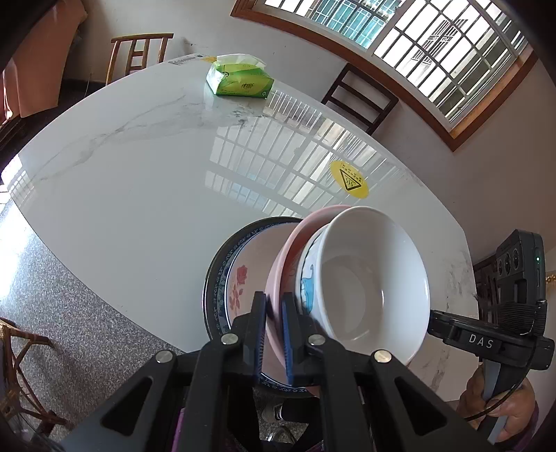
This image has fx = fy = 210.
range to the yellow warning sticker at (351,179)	398 mm.
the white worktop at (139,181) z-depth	224 mm.
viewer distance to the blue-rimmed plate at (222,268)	187 mm.
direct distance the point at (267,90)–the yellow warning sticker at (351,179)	284 mm.
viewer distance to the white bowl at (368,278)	167 mm.
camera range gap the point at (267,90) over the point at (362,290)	246 mm.
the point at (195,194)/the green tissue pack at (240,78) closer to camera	The point at (195,194).
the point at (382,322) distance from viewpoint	153 mm.
